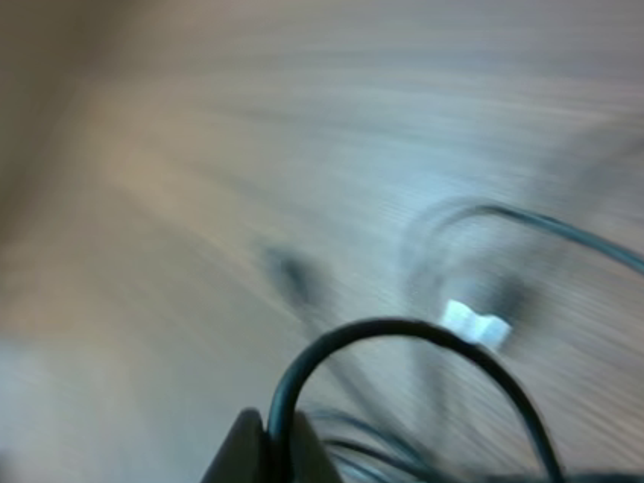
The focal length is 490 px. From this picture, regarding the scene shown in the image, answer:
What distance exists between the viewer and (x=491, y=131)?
0.221 metres

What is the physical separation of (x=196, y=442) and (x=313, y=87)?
0.749ft

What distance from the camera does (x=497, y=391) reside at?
0.614 feet

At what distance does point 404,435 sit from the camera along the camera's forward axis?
20.4 centimetres

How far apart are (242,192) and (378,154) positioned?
109 mm

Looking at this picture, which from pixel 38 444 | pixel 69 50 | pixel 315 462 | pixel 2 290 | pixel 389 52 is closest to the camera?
pixel 315 462

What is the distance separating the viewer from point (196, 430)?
0.287 meters

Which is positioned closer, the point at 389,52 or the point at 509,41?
the point at 509,41

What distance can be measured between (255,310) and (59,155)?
0.486m

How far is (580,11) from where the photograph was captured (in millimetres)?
211

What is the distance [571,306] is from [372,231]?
0.096m

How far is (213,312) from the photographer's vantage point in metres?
0.310

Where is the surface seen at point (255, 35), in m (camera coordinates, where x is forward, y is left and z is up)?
(0.376, 0.051, 0.157)

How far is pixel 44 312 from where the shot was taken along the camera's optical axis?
50.2 centimetres

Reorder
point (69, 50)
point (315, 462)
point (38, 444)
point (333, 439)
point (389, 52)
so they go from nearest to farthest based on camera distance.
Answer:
point (315, 462)
point (333, 439)
point (389, 52)
point (38, 444)
point (69, 50)

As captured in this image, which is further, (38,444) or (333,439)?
(38,444)

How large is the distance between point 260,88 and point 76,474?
0.326 meters

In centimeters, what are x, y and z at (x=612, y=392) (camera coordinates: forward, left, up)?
(16.4, -9.2, -4.8)

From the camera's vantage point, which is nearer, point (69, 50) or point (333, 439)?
point (333, 439)

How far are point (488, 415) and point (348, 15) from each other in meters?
0.242

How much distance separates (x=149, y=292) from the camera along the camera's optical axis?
36.9 cm

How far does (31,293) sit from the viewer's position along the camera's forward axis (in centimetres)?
54.8

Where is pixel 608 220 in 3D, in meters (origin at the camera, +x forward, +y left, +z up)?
(0.181, -0.099, 0.007)
